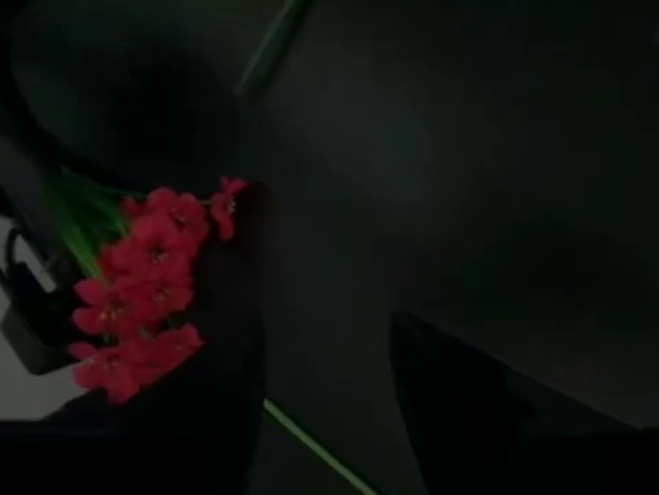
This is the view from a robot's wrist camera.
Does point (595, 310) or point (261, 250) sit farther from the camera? point (261, 250)
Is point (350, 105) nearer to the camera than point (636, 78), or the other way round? point (636, 78)
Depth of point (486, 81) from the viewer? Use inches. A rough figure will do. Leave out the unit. 8
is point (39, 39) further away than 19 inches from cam No.
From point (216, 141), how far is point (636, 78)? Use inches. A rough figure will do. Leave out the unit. 8
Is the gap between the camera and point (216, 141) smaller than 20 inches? Yes.
